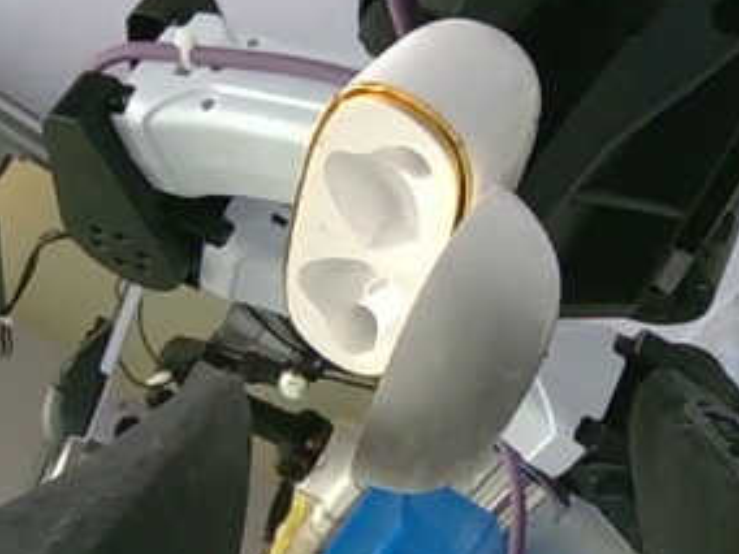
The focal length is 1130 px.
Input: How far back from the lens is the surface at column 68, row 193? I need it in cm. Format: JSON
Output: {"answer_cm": 49.3}
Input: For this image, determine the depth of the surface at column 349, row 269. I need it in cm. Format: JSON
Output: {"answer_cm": 14.0}
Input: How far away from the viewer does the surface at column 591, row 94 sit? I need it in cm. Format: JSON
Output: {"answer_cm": 18.7}
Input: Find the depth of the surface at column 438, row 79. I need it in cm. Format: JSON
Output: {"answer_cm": 13.6}
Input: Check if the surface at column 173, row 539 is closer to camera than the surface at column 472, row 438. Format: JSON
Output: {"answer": true}
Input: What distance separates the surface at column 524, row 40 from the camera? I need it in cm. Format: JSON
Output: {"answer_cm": 20.3}
